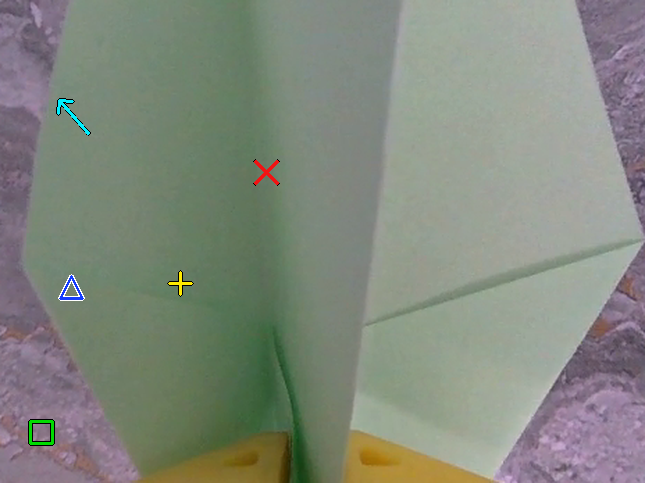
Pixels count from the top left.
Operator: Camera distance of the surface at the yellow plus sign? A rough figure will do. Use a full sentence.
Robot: The picture puts the surface at the yellow plus sign at a depth of 9 centimeters.
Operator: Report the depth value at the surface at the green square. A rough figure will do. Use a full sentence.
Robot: From the lens, the surface at the green square is about 10 centimeters away.
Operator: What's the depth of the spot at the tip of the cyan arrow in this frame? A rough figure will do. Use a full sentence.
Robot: The spot at the tip of the cyan arrow is at a depth of 7 centimeters.
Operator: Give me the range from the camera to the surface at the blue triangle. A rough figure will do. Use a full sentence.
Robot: From the lens, the surface at the blue triangle is about 8 centimeters away.
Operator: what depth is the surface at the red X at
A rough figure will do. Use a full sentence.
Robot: The picture puts the surface at the red X at a depth of 9 centimeters.
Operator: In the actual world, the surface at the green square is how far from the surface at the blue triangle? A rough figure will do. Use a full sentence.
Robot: The direct distance between the surface at the green square and the surface at the blue triangle works out to 4 centimeters.
